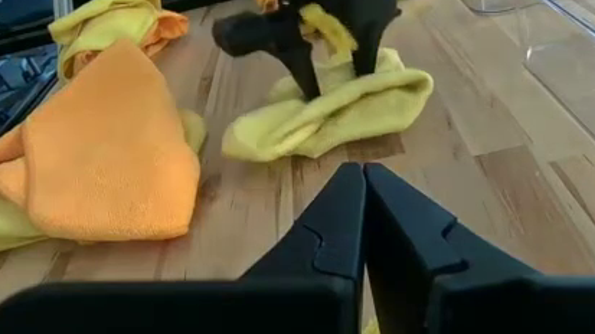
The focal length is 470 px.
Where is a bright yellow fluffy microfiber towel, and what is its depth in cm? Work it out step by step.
Position in the image: (366, 107)
Edge pixels: (223, 138), (427, 74)
Size in the image = sqrt((427 - 223)^2 + (138 - 74)^2) = 214 px
Real size: about 16.2 cm
Distance = focal length * real size / size in the image = 470 * 16.2 / 214 = 35.6 cm
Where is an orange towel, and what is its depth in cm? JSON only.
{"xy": [94, 166], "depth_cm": 34.4}
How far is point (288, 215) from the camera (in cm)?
32.8
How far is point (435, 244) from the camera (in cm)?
6.8
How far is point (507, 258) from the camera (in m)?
0.064
